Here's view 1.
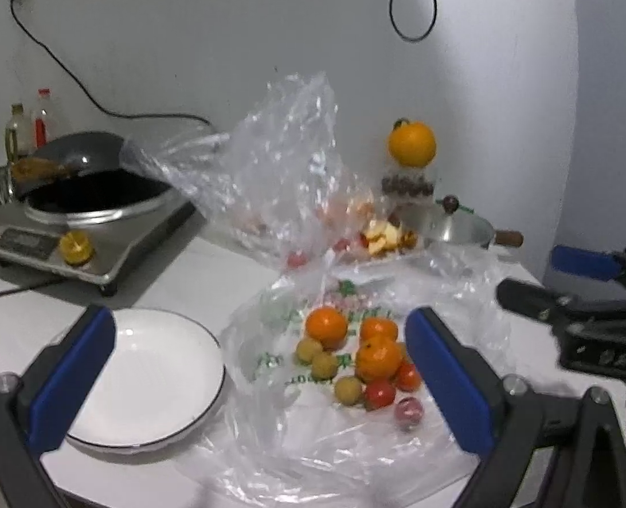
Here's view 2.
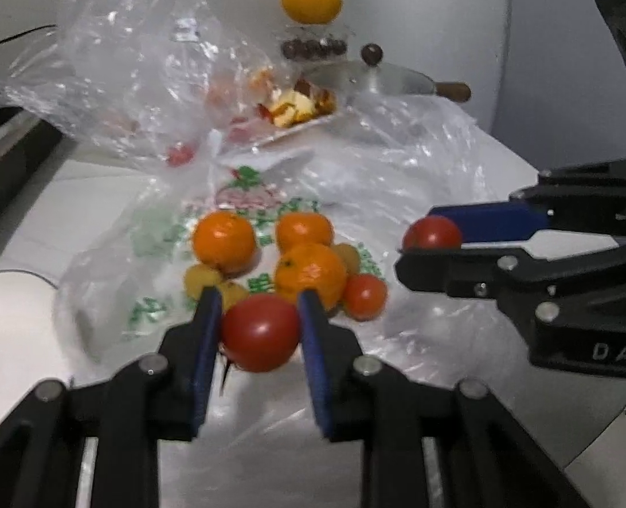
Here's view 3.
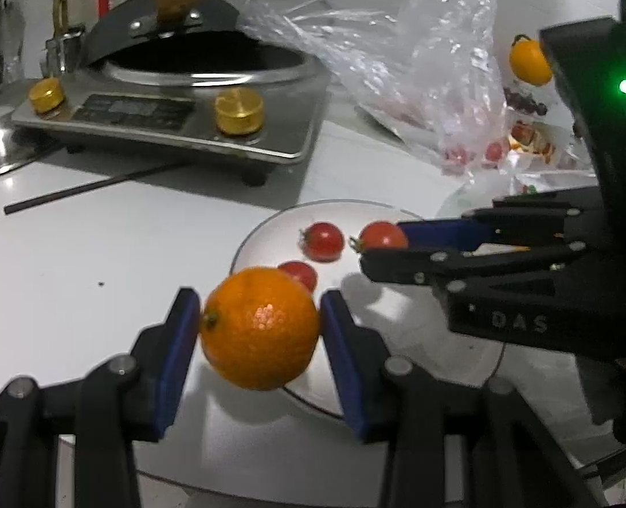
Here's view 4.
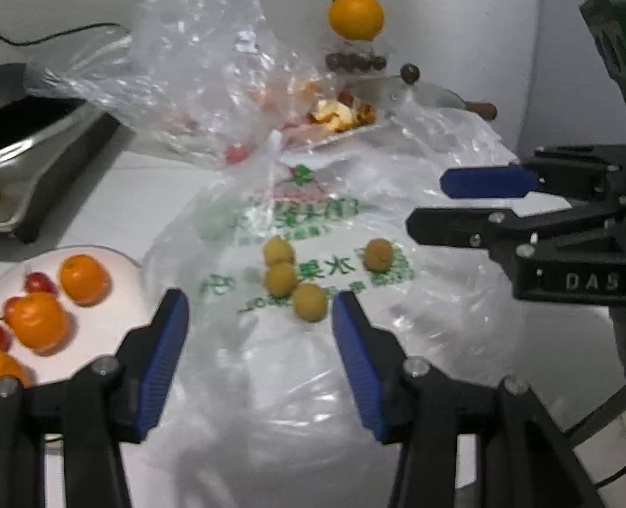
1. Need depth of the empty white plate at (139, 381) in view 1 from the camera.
The empty white plate at (139, 381) in view 1 sits about 28.5 centimetres away.
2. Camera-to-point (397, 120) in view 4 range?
It's roughly 30.2 centimetres from the lens.
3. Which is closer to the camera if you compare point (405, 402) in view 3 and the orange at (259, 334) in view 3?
Point (405, 402) in view 3 is nearer.
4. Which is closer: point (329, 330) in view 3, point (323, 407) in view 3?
The nearer one is point (329, 330) in view 3.
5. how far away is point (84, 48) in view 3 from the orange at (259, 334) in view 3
It comes to 50.6 centimetres.
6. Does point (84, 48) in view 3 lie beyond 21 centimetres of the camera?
Yes.
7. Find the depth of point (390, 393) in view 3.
Its depth is about 7.8 centimetres.
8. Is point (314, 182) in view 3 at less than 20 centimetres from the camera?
No.
